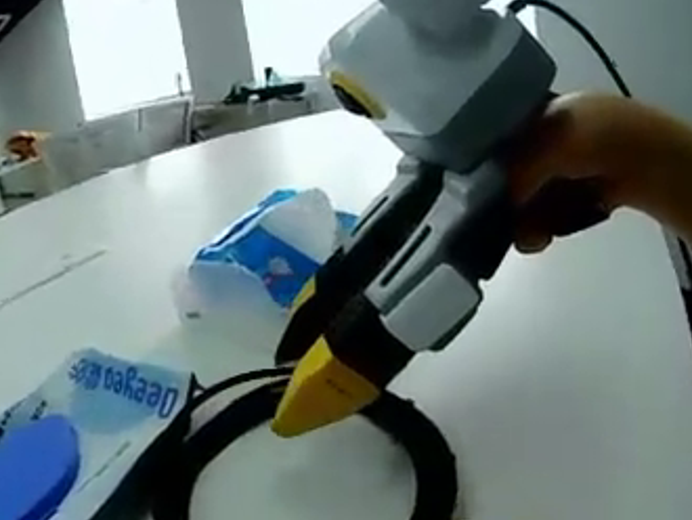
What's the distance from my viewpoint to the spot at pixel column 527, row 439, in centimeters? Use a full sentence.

The camera sees the spot at pixel column 527, row 439 at a depth of 18.9 centimeters.

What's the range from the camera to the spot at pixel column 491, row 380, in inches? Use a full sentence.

The distance from the camera to the spot at pixel column 491, row 380 is 9.1 inches.

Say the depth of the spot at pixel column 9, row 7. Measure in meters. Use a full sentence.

The spot at pixel column 9, row 7 has a depth from the camera of 3.316 meters.

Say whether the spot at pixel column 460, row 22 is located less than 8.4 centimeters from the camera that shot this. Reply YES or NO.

NO

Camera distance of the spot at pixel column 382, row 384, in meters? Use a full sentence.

The spot at pixel column 382, row 384 sits 0.153 meters from the camera.

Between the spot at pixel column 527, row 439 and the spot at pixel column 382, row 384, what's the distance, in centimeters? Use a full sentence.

The distance separating the spot at pixel column 527, row 439 and the spot at pixel column 382, row 384 is roughly 9.4 centimeters.

